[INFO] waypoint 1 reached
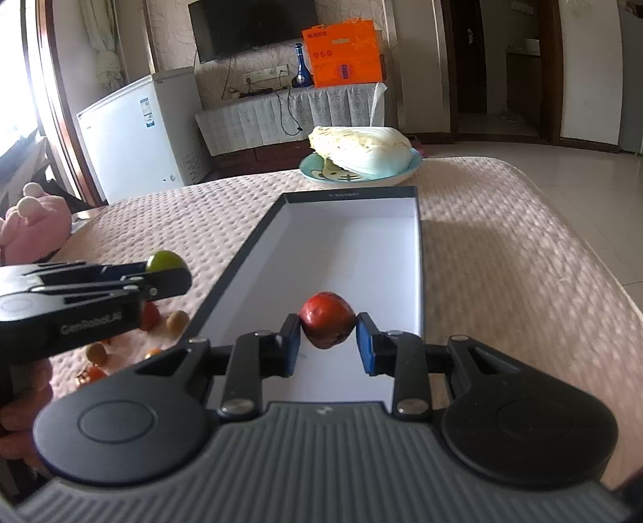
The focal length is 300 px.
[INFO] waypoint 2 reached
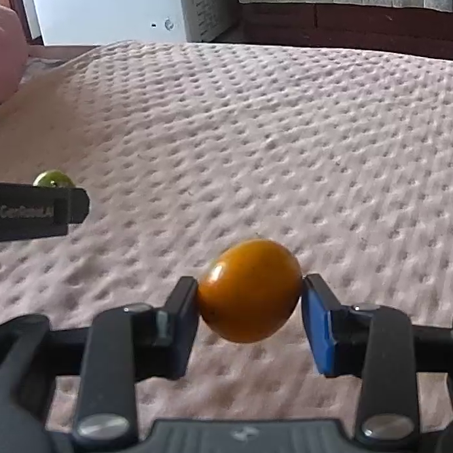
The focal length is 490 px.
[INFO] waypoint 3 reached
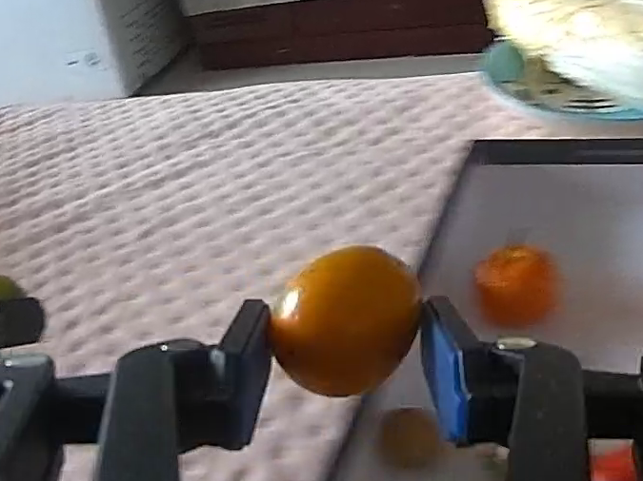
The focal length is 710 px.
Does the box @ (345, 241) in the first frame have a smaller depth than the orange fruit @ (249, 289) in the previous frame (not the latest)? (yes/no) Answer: No.
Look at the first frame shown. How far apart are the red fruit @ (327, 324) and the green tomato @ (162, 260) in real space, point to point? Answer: ~13.4 cm.
